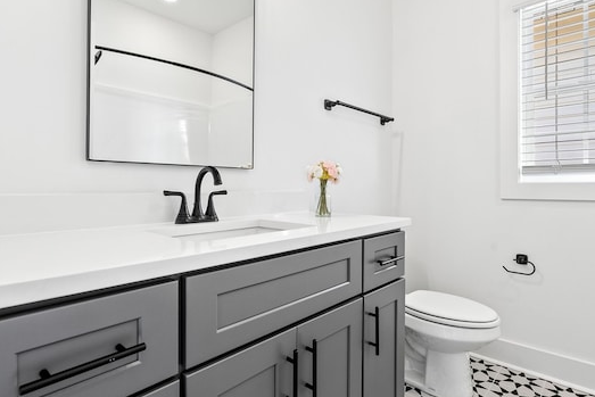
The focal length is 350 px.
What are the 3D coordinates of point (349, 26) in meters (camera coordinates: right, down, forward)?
(0.32, -1.06, 2.13)

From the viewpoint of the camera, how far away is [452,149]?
7.32ft

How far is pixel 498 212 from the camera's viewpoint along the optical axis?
2.06 metres

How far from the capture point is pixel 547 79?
1.91 m

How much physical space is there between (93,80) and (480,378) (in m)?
2.30

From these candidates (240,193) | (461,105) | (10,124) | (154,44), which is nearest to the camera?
(10,124)

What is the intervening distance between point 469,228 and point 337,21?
1.50 metres

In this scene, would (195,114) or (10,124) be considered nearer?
(10,124)

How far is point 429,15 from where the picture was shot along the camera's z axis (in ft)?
7.64

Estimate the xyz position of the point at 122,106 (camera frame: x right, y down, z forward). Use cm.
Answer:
(-58, -31, 118)

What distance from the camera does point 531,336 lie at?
1971mm

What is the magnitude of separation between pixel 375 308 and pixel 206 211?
731mm

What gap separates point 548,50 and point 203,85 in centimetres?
190

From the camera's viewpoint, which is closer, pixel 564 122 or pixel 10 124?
pixel 10 124

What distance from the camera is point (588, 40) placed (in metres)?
1.79

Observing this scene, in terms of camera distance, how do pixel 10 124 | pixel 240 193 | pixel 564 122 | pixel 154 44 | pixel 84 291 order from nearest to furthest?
1. pixel 84 291
2. pixel 10 124
3. pixel 154 44
4. pixel 240 193
5. pixel 564 122

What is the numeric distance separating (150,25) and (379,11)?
5.62 feet

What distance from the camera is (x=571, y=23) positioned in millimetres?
1844

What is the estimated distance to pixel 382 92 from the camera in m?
2.42

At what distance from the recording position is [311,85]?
73.8 inches

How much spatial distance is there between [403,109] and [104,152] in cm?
197

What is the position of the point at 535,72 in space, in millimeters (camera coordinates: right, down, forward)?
(1367, -726, 1953)
